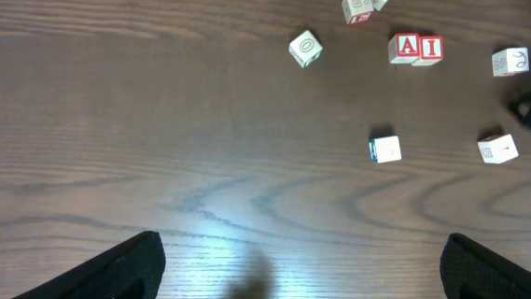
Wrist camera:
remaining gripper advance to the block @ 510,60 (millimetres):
325
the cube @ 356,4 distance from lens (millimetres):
378
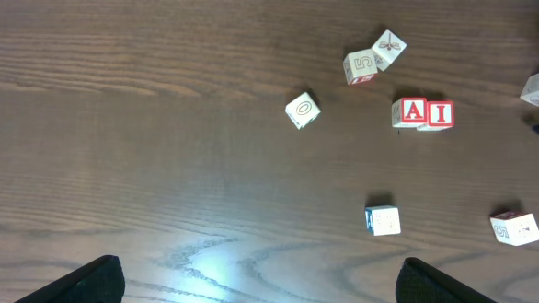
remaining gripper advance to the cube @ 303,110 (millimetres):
277
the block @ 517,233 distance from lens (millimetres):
336
